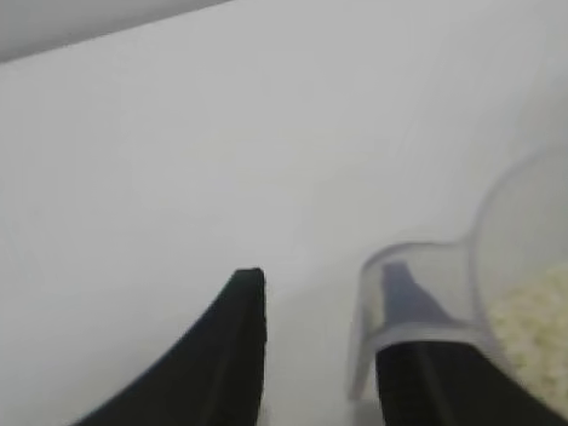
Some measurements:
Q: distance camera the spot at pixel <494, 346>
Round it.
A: The camera is separated from the spot at pixel <494, 346> by 19 cm.
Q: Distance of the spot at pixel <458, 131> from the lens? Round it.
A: The estimated depth of the spot at pixel <458, 131> from the camera is 25 cm.
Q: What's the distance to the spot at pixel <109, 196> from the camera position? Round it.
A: The depth of the spot at pixel <109, 196> is 25 cm.
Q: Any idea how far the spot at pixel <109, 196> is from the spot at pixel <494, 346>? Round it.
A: A string stretched from the spot at pixel <109, 196> to the spot at pixel <494, 346> would measure 15 cm.
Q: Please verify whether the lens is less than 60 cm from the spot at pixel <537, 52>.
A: yes
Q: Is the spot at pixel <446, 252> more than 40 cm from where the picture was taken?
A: no
